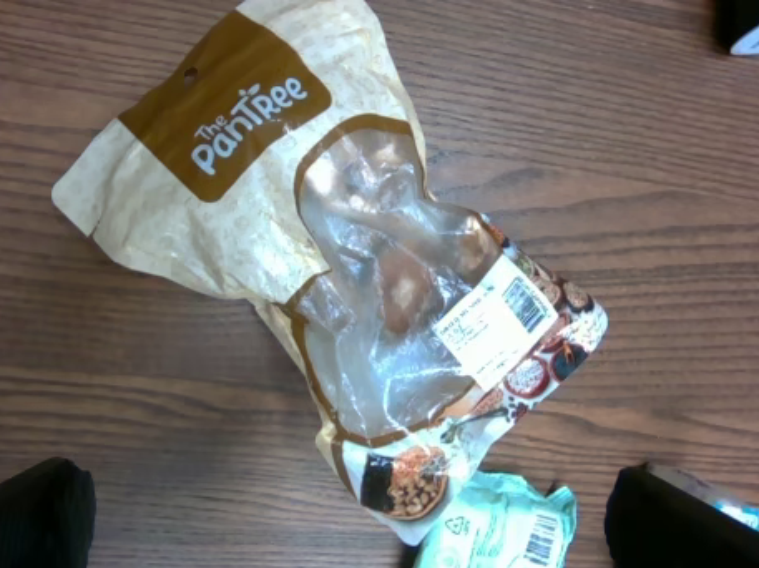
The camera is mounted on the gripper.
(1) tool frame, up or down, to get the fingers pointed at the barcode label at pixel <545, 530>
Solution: Down
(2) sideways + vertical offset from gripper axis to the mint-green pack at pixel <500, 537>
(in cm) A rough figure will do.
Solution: 8 centimetres to the right and 14 centimetres down
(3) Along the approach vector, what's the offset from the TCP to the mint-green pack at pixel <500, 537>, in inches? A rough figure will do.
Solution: 4 inches
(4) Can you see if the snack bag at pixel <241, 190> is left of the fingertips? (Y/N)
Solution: Y
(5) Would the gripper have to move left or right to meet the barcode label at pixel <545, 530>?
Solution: Right
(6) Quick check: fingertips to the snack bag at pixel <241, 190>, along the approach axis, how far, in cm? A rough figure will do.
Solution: 13 centimetres
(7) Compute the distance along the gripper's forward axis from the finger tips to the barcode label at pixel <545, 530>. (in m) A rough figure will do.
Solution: 0.12 metres
